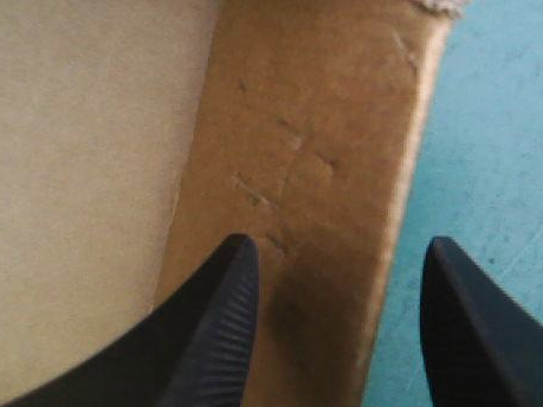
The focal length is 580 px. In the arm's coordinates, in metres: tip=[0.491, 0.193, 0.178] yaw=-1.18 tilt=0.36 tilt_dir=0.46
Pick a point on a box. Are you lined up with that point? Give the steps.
Box: pixel (189, 69)
Spot straight below the gripper: (338, 277)
Offset right in the image: about -0.055 m
Offset up in the image: about 0.051 m
Image right, in the arm's axes = (cos(yaw), sin(yaw)) = (cos(-1.18), sin(-1.18)) = (0.381, -0.925)
Image up, in the arm's axes = (-sin(yaw), cos(yaw)) = (0.925, 0.381)
Move = offset right * image right + offset up * image up = -0.055 * (0.381, -0.925) + 0.051 * (0.925, 0.381) = (0.026, 0.070) m
Target = tip + move = (0.491, 0.193) + (0.026, 0.070) = (0.517, 0.263) m
Length of the move = sqrt(0.026^2 + 0.070^2) = 0.075 m
Lined up (within 0.02 m)? 0.075 >= 0.02, so no
